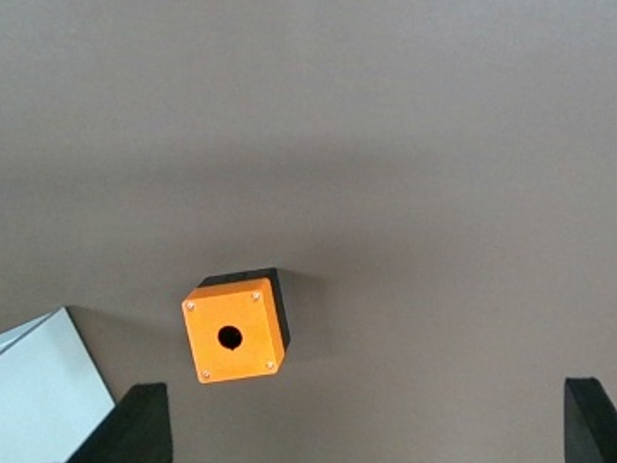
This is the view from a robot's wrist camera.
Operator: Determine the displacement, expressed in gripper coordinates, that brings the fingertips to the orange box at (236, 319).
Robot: Left by 137 mm, down by 136 mm and forward by 405 mm.
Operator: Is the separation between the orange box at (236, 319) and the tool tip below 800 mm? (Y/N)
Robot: Y.
